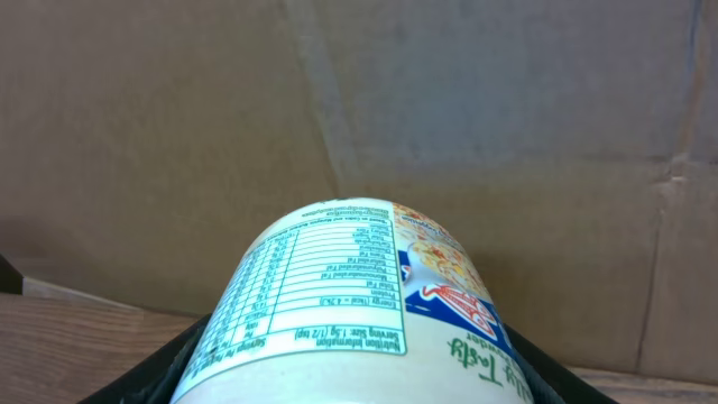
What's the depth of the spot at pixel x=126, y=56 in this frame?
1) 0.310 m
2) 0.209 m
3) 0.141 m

2) 0.209 m

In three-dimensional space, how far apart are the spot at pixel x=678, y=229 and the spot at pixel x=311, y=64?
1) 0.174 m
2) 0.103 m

1) 0.174 m

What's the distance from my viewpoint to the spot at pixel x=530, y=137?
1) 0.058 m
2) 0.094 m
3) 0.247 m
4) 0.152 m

4) 0.152 m

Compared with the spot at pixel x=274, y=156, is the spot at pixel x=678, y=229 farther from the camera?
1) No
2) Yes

1) No

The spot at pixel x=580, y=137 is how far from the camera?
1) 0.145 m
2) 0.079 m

1) 0.145 m

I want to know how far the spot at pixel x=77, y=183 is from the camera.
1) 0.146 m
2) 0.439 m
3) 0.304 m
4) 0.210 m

3) 0.304 m

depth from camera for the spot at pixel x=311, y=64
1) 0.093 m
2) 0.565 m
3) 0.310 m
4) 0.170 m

4) 0.170 m

